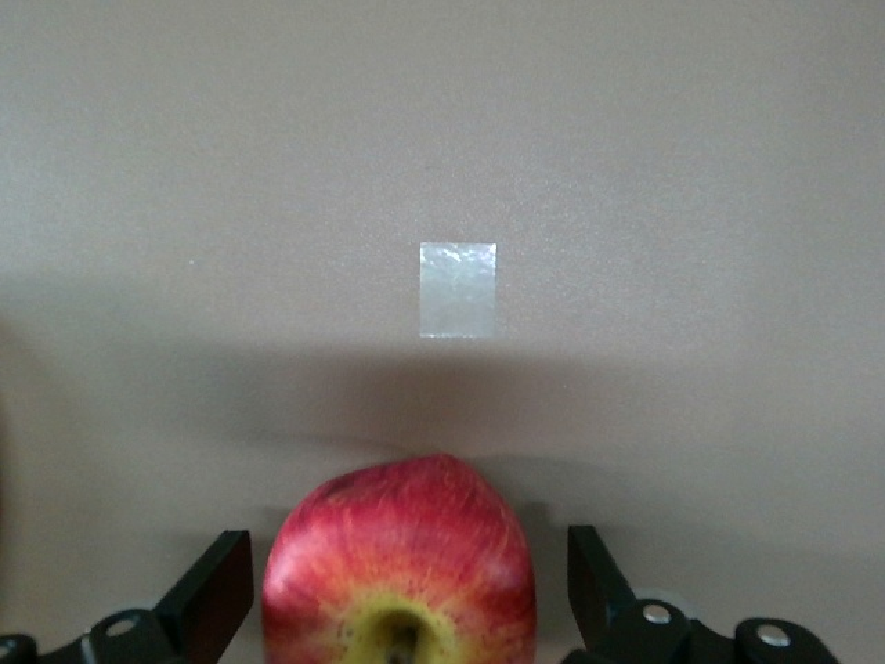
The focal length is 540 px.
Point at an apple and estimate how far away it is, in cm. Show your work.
Pixel: (401, 563)
Edges: (268, 558), (530, 558)
Apparent size = 530 - 268 = 262 px
Physical size ≈ 6.4 cm
Distance from the camera = focal length · physical size / apparent size = 540 · 6.4 / 262 = 13.2 cm
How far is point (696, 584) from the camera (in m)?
0.170
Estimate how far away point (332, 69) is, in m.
0.162
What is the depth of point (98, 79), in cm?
16.4
